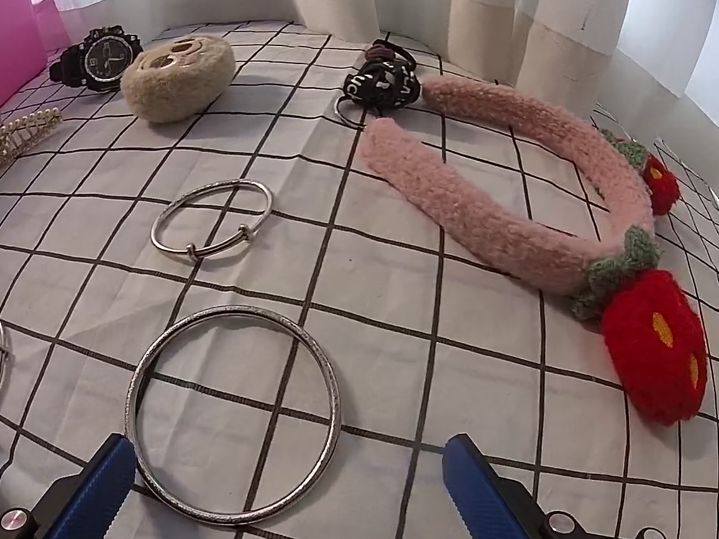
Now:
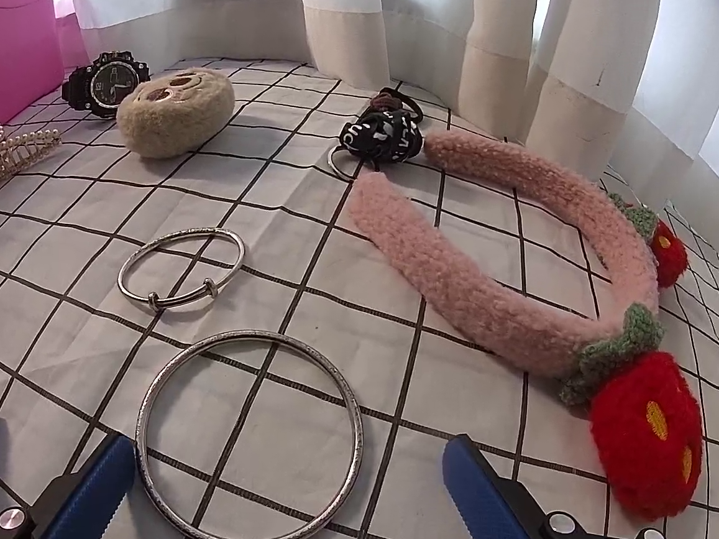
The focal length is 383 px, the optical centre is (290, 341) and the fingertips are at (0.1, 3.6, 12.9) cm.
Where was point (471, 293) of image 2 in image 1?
[487, 220]
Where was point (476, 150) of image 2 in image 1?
[472, 93]
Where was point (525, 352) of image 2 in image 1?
[539, 271]
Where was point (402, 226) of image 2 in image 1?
[417, 164]
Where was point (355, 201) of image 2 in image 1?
[367, 145]
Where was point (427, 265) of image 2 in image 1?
[444, 197]
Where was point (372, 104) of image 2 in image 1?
[368, 55]
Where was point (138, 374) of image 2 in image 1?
[188, 321]
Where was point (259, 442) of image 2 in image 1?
[315, 367]
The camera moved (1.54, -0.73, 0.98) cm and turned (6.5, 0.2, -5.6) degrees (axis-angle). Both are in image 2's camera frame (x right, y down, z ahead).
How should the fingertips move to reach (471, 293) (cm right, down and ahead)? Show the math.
Same point in image 1: (487, 220)
Lens distortion: too large to triangulate
Depth ≈ 12.0 cm
Right of the camera ≈ 6.2 cm
Down from the camera ≈ -1.7 cm
From the fingertips = (right, down, depth) - fingertips = (6.2, -1.7, 12.0) - (0.1, 3.6, 12.9) = (6.1, -5.3, -0.9) cm
Is that point where the fingertips would close? no
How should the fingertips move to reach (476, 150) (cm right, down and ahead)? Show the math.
Same point in image 1: (472, 93)
Lens distortion: too large to triangulate
Depth ≈ 18.2 cm
Right of the camera ≈ 10.7 cm
Down from the camera ≈ -11.0 cm
From the fingertips = (right, down, depth) - fingertips = (10.7, -11.0, 18.2) - (0.1, 3.6, 12.9) = (10.6, -14.6, 5.3) cm
Is that point where the fingertips would close? no
